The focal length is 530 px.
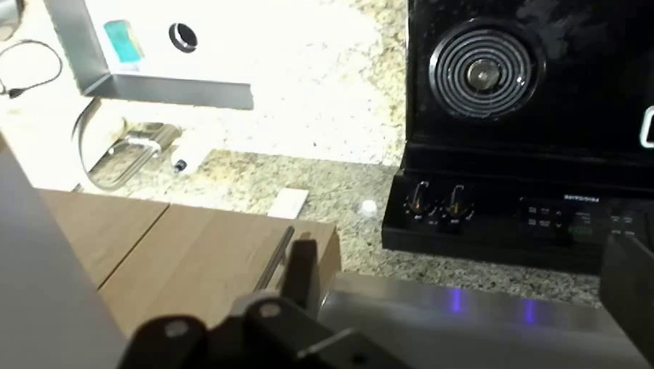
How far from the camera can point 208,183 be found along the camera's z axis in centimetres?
132.3

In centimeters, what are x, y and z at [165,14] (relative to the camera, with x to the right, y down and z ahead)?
(-40.3, -42.4, 137.9)

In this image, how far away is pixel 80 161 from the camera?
3.698 feet

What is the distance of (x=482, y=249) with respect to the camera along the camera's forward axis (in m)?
1.01

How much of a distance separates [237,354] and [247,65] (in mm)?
1230

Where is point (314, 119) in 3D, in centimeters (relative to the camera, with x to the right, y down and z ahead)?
(-3.0, -16.1, 132.4)

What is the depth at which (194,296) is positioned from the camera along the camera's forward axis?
25.21 inches

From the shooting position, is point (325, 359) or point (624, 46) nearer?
point (325, 359)

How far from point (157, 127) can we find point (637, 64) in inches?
45.48

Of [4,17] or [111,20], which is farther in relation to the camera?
[111,20]

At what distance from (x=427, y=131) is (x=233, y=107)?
0.50m

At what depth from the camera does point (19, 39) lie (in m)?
1.43

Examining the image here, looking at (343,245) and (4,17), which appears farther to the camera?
(4,17)

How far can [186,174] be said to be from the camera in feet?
4.44

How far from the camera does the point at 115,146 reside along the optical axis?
1.39 meters

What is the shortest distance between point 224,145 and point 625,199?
38.56 inches

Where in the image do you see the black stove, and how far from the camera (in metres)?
[569,94], 1.059 metres

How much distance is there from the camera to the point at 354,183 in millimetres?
1295
